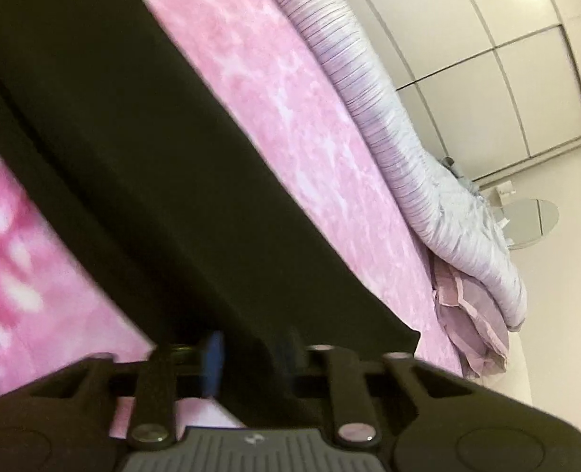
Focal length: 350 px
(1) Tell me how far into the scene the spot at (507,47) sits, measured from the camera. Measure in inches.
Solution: 66.3 in
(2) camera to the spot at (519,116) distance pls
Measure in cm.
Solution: 192.2 cm
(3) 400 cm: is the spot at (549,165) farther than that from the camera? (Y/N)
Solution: N
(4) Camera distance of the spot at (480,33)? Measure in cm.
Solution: 167.4 cm
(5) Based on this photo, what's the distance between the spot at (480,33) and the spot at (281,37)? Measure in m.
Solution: 1.846 m
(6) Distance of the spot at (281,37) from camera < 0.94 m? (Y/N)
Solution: Y
